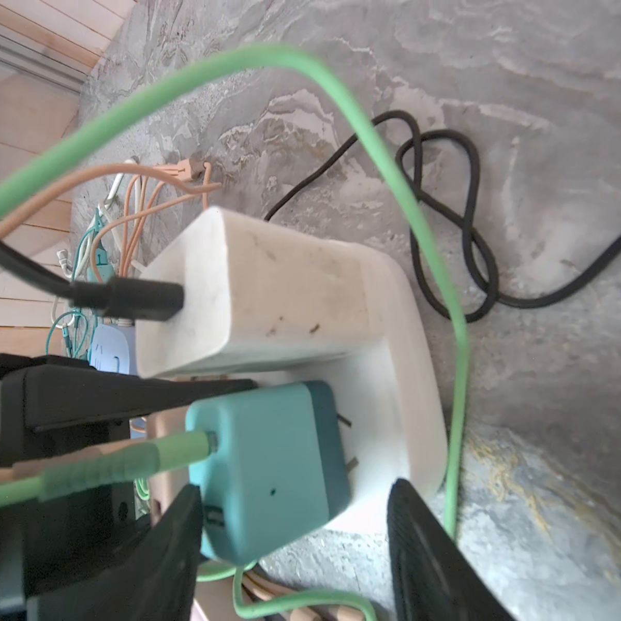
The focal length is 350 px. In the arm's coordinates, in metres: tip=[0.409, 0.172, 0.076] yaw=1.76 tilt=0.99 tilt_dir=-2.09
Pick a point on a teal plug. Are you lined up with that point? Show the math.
Teal plug: pixel (269, 468)
Going straight down, the gripper lands at: (320, 487)
Gap right in the picture ≈ -0.005 m
Gap up in the picture ≈ 0.008 m
Picture right, in the arm's axes = (cos(yaw), sin(yaw)) = (cos(1.76), sin(1.76)) = (-0.188, 0.982)
Picture up, in the arm's axes = (-sin(yaw), cos(yaw)) = (-0.982, -0.188)
Move = gap right × picture right + gap up × picture up = -0.005 × (-0.188, 0.982) + 0.008 × (-0.982, -0.188) = (-0.007, -0.006) m
Goal = tip + move = (0.409, 0.172) + (-0.007, -0.006) = (0.402, 0.166) m
Length of the move = √((-0.007)² + (-0.006)²) = 0.009 m
Lined up (within 0.02 m)? 0.009 < 0.02, so yes
